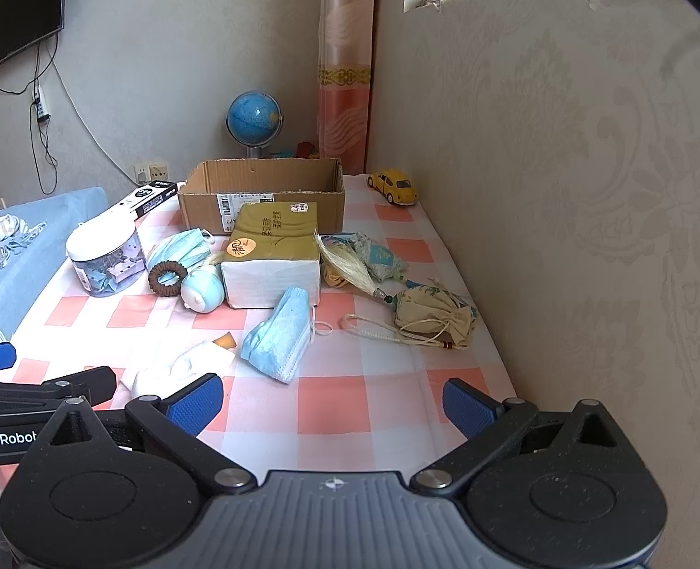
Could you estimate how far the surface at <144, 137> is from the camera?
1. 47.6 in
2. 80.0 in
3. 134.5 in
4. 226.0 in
1
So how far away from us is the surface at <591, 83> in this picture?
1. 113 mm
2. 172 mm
2
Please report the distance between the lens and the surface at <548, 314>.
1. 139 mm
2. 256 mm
2
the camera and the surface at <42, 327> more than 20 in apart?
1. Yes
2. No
2
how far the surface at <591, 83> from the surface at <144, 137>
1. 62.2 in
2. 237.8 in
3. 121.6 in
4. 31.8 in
1
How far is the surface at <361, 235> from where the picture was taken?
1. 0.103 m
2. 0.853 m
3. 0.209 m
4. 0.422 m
4
